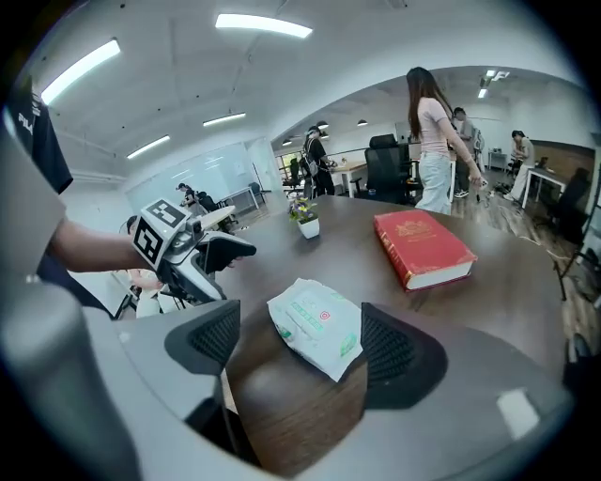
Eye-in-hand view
> Is the separation between pixel [396, 252] and the camera under 5 inches? Return a boolean.
false
> How far back from the lens is the pack near [316, 324]? No need to be exact.
8 inches
> Depth estimate for pixel [369, 198], please. No need to be exact.
63 inches
> Please compute the straight-line distance between pixel [192, 123] and the pack near [316, 324]. No need to be exact.
240 inches
> Camera distance of pixel [192, 123]? No need to be exact.
128 inches
> Tell me whether pixel [361, 298] is closer to the camera than pixel [227, 112]. Return a boolean.
true
